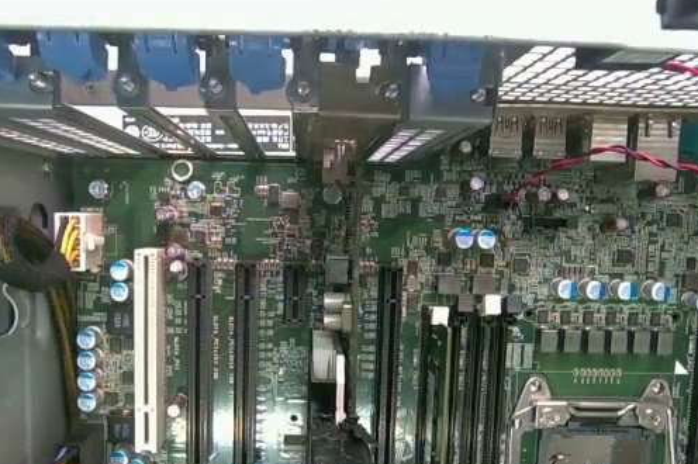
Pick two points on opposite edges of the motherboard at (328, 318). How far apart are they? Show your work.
Physical size ≈ 27.4 cm
Edges: (79, 304), (696, 341)
Size in pixels = √((696 − 79)² + (341 − 304)²) = 618 px
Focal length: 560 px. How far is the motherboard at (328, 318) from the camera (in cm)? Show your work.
Distance = focal length × physical size ÷ size in pixels = 560 × 27.4 ÷ 618 = 24.8 cm
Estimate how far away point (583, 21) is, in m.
0.087
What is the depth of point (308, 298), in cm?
24.1
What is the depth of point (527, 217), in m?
0.239
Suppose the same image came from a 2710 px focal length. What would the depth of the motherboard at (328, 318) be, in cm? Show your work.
Distance = focal length × physical size ÷ size in pixels = 2710 × 27.4 ÷ 618 = 120.2 cm
